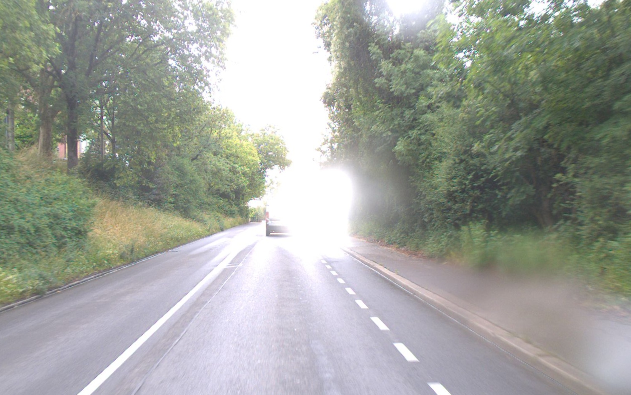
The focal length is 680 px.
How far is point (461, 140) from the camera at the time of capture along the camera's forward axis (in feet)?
60.0

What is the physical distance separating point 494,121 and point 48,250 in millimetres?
11371

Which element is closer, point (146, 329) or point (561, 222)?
point (146, 329)

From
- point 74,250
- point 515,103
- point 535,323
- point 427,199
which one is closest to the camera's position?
point 535,323

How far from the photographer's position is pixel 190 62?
32645 millimetres

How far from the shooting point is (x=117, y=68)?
29232mm

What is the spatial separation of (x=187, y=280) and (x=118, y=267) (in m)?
5.61

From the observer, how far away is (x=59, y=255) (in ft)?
52.3

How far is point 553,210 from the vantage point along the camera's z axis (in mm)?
16244

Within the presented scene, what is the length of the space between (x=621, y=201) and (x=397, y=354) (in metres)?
5.81

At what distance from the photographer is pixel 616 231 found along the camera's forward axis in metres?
12.1

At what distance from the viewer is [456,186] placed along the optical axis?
59.8 feet

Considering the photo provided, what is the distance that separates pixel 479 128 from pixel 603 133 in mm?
6587

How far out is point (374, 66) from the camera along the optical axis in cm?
2565

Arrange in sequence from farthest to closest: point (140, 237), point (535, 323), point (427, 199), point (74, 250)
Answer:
point (140, 237), point (427, 199), point (74, 250), point (535, 323)

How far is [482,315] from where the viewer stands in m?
9.68

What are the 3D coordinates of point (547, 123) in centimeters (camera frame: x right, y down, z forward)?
(421, -128, 1253)

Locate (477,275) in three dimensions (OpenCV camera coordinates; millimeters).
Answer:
(3546, 1618, 14921)

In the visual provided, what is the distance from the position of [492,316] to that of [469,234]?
25.8 feet

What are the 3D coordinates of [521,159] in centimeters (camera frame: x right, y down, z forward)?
(456, -80, 1519)

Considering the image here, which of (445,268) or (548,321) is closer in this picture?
(548,321)

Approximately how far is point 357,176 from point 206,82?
9.62 m

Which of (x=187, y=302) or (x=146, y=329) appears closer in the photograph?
(x=146, y=329)
